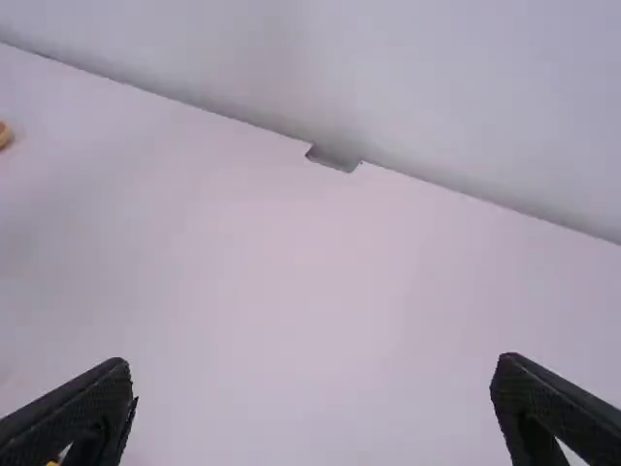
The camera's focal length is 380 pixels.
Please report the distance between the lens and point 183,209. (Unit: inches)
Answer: The camera is 16.2 inches from point 183,209.
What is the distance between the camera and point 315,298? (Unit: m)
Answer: Around 0.341 metres.
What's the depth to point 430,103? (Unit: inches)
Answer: It's 16.4 inches away.
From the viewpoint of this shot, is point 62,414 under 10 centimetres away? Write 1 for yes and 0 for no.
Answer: 1
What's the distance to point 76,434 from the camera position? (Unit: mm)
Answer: About 73 millimetres.
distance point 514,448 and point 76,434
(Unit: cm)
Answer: Straight line: 9.3 centimetres.
